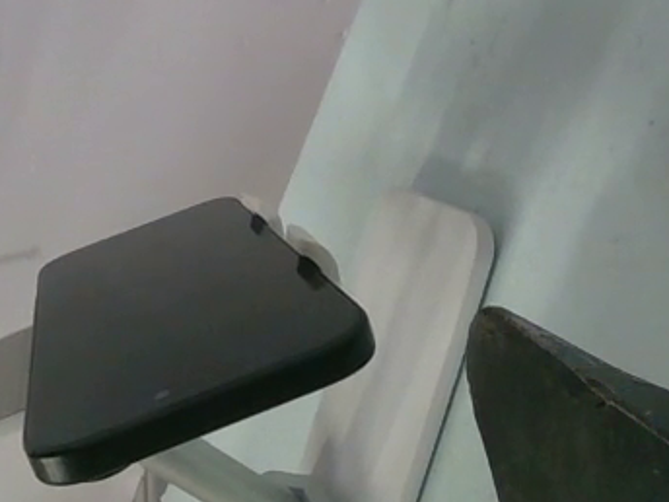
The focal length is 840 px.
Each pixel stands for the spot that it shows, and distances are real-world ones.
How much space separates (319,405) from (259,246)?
0.272 ft

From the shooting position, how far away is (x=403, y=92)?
294mm

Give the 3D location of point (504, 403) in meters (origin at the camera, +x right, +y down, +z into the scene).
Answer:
(0.026, 0.024, 0.136)

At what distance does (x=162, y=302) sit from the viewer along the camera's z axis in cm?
20.1

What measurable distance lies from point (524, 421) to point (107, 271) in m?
0.15

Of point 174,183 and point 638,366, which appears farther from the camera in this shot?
point 174,183

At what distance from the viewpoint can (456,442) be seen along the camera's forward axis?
21.7cm

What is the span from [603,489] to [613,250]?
0.283 feet

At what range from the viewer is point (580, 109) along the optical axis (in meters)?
0.20

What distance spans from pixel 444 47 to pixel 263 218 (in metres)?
0.08

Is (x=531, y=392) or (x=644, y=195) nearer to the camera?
(x=531, y=392)

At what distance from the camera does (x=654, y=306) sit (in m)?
0.17

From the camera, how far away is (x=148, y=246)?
0.824ft

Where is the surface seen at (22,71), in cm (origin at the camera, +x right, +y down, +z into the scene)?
(-15.1, -8.7, 38.7)

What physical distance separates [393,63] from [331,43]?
0.11 metres

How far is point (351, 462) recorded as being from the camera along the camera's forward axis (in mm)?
252

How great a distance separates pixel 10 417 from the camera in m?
0.18

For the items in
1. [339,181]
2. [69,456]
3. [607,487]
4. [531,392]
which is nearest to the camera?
[607,487]

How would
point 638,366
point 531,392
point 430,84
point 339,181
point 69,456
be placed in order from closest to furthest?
point 531,392 < point 69,456 < point 638,366 < point 430,84 < point 339,181

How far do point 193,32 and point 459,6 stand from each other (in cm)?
16.8

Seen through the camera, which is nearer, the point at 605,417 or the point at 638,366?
the point at 605,417

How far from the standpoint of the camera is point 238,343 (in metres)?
0.17

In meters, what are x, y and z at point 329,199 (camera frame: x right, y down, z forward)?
(-0.003, -0.021, 0.336)
